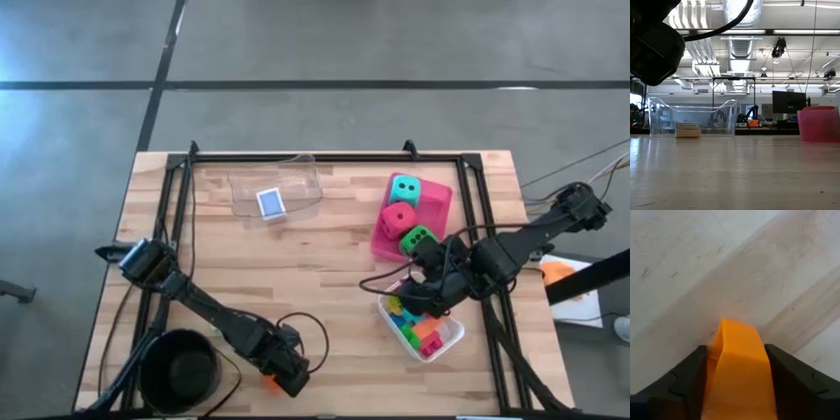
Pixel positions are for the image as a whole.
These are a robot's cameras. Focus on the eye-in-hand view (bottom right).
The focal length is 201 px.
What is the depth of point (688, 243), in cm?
7.9
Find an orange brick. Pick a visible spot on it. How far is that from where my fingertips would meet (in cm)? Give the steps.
Where the fingertips would meet: pixel (736, 353), depth ≈ 11.0 cm
Orange brick: pixel (736, 369), depth ≈ 7.7 cm
Ahead = object depth - fingertip depth = 7.7 - 11.0 = -3.3 cm
Right of the fingertips ≈ -0.3 cm
Down from the fingertips ≈ 0.1 cm
Distance = √(ahead² + right² + down²) = √((-3.3)² + (-0.3)² + 0.1²) = 3.3 cm
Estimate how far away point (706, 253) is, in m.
0.082
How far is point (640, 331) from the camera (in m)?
0.090
